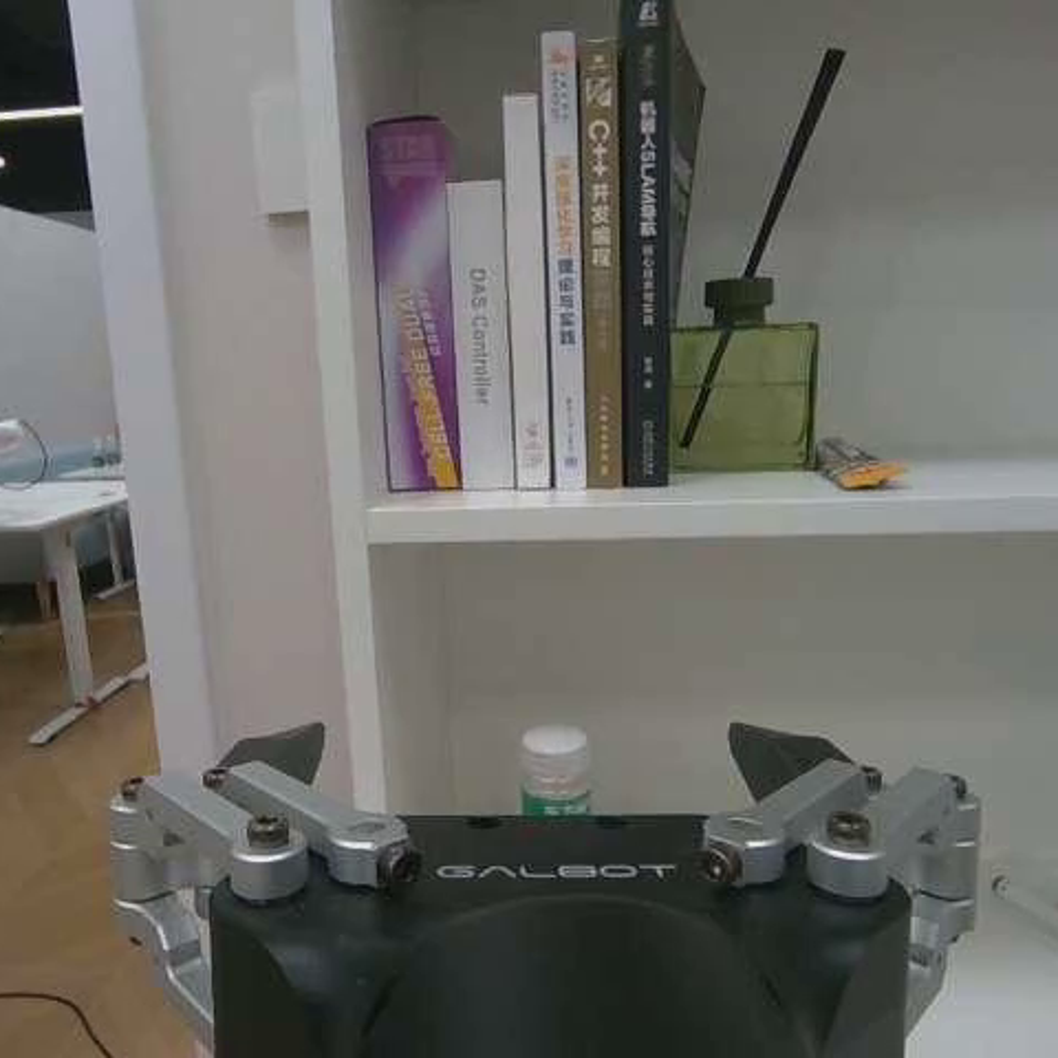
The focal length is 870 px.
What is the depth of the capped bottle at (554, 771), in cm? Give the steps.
Physical span ≈ 3.8 cm
Opposite edges: (521, 771), (587, 771)
Span in pixels = 587 - 521 = 66 px
Distance from the camera = focal length × physical span / span in pixels = 870 × 3.8 / 66 = 50.1 cm
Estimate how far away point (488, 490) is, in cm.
50.1
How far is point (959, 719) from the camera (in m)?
0.685
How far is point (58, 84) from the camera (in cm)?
509.5
